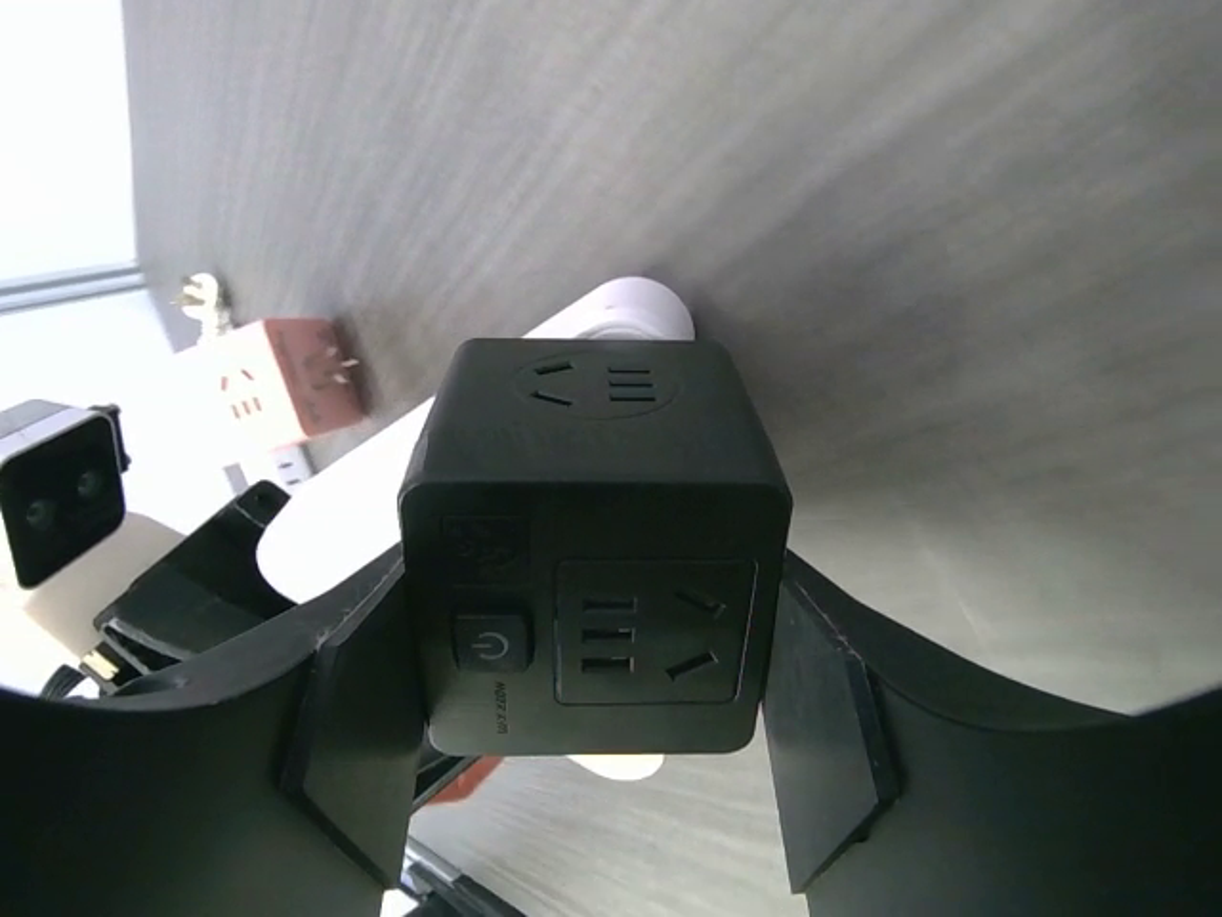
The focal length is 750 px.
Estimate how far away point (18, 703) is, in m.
0.042
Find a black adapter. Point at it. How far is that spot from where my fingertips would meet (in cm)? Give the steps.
Where the fingertips would meet: at (599, 548), depth ≈ 14.9 cm
Black adapter: at (596, 505), depth ≈ 10.5 cm
Forward = object depth - fingertip depth = 10.5 - 14.9 = -4.4 cm
Right of the fingertips ≈ 0.0 cm
Down from the fingertips ≈ -1.1 cm
Straight-line distance = sqrt(forward^2 + right^2 + down^2) = sqrt((-4.4)^2 + 0.0^2 + (-1.1)^2) = 4.5 cm
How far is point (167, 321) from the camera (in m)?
0.835
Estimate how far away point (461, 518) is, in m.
0.106
